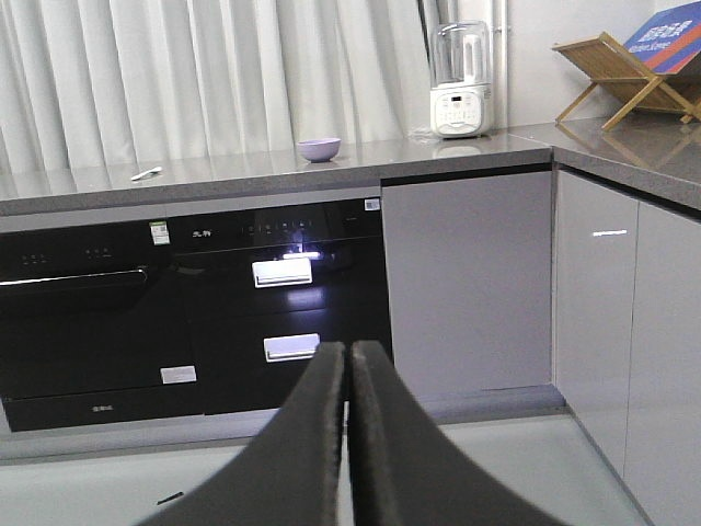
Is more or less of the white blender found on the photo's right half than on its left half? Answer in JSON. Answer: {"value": "more"}
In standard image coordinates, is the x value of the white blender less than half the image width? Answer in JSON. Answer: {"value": "no"}
